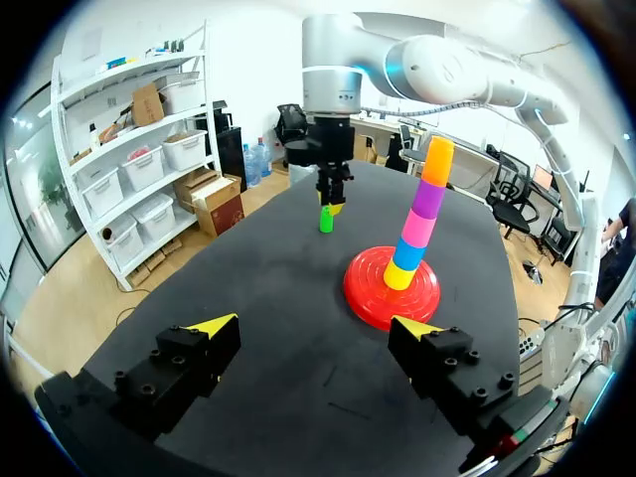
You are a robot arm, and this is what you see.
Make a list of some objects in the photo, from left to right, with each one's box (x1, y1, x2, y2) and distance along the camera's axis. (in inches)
white storage shelf: [120, 203, 197, 275], 54.8 in
clear plastic bin: [132, 193, 176, 240], 44.5 in
clear plastic bin: [162, 130, 208, 170], 44.5 in
cardboard box: [173, 167, 220, 213], 52.4 in
cardboard box: [194, 175, 244, 238], 54.0 in
red round plate: [344, 246, 440, 331], 12.4 in
cardboard box: [354, 134, 378, 163], 89.1 in
black office chair: [399, 125, 425, 167], 66.7 in

